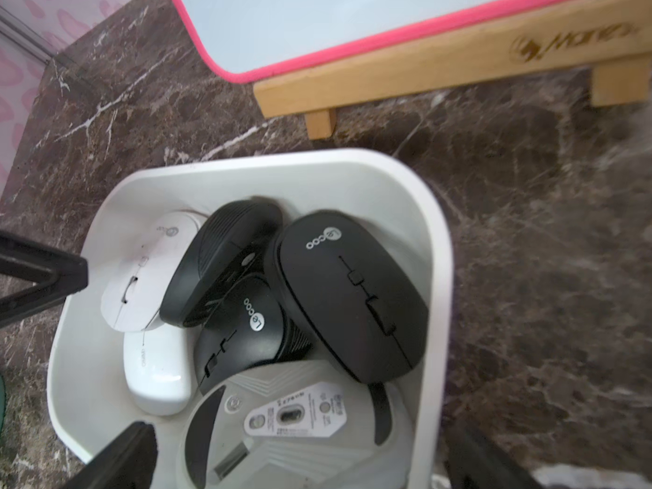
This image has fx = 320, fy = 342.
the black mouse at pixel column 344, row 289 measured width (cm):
5
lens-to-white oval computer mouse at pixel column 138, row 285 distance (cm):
21
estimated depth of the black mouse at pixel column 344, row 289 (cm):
15
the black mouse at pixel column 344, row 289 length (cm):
9
